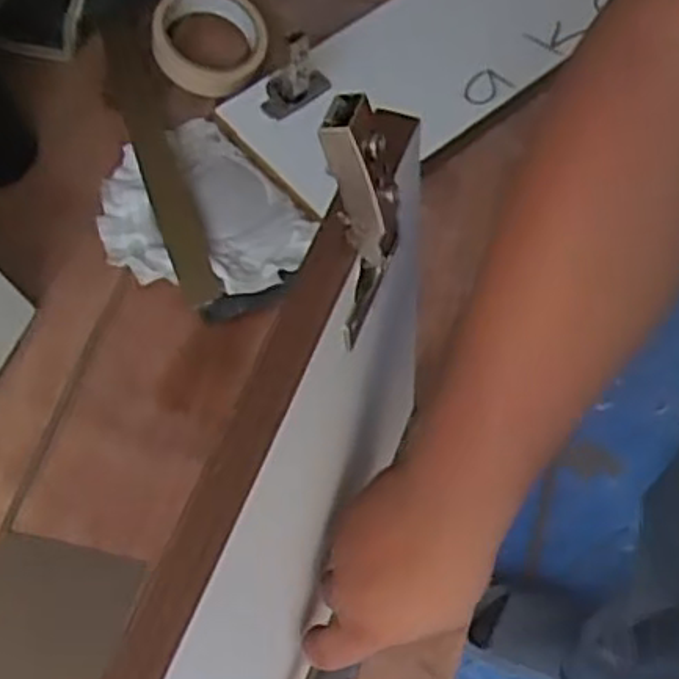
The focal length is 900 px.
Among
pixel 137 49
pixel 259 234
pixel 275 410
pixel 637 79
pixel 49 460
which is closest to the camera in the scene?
pixel 637 79

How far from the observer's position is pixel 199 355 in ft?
2.37

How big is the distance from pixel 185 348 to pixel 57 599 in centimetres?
21.0

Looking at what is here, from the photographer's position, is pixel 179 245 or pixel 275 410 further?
pixel 179 245

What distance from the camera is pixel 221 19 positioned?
0.87 meters

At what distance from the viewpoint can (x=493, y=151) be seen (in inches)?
30.59

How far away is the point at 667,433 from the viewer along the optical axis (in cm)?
123.3

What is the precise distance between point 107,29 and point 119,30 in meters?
0.01

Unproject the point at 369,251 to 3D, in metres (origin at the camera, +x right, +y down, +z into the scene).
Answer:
(0.013, -0.036, 0.376)

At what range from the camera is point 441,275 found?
76.1cm

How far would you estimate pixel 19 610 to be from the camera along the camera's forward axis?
0.64 meters

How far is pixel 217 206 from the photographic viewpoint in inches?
30.32

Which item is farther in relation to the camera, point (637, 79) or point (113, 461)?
point (113, 461)

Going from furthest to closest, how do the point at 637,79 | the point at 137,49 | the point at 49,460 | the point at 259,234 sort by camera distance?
the point at 137,49 > the point at 259,234 > the point at 49,460 > the point at 637,79

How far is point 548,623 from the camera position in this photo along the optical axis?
3.790 feet

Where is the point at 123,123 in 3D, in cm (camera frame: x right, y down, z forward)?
(-18.1, -18.1, 79.8)

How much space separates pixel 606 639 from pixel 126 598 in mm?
667

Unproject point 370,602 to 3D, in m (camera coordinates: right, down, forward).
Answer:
(0.016, 0.138, 0.461)

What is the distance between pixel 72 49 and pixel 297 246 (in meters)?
0.30

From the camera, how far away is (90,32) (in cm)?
85.1

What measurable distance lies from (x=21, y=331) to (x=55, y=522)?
0.523 feet

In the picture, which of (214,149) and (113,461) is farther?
(214,149)

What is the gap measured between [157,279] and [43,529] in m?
0.21
